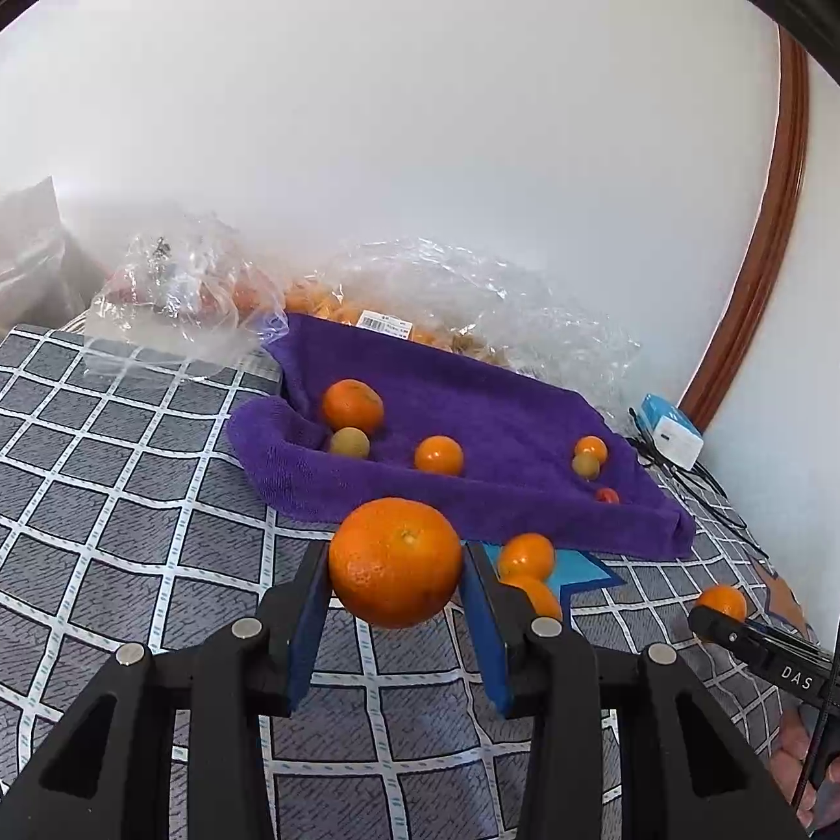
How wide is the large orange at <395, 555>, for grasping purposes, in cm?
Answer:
Something like 3.7 centimetres.
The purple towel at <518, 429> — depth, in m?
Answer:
I'd estimate 0.357 metres.
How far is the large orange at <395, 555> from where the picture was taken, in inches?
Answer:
Maybe 4.0 inches.
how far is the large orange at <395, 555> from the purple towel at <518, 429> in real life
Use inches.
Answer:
Just about 11.2 inches.
